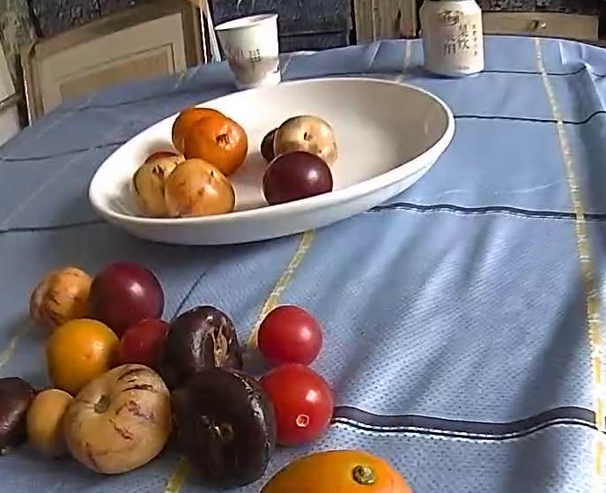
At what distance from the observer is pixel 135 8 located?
1.436 metres

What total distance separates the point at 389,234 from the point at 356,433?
139 mm

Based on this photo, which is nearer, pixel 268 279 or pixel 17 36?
pixel 268 279

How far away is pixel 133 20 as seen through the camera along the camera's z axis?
4.695 ft

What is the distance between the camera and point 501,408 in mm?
189

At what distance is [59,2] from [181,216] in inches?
65.29

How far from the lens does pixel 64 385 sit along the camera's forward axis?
0.222m

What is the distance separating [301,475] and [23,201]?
1.586ft

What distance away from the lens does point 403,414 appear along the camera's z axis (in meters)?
0.196

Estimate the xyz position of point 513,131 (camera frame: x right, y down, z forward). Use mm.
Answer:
(165, -99, 410)

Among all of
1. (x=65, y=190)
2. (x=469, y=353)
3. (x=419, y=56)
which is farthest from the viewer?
(x=419, y=56)

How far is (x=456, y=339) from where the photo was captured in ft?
0.740

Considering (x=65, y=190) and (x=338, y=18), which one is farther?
(x=338, y=18)

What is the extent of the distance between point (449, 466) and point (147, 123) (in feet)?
1.751

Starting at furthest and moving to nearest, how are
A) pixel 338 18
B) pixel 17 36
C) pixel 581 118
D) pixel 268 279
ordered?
pixel 17 36, pixel 338 18, pixel 581 118, pixel 268 279

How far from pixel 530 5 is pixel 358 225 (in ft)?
3.997

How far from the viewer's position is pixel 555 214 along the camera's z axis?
11.73 inches

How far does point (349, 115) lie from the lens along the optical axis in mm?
447

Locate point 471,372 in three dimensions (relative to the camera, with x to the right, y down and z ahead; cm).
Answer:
(6.9, 4.9, 20.9)

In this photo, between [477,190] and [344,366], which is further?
[477,190]

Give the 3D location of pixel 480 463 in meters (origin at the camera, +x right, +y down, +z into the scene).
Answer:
(0.062, 0.073, 0.170)

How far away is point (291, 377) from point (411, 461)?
0.174 ft

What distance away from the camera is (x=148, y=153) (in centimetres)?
43.6
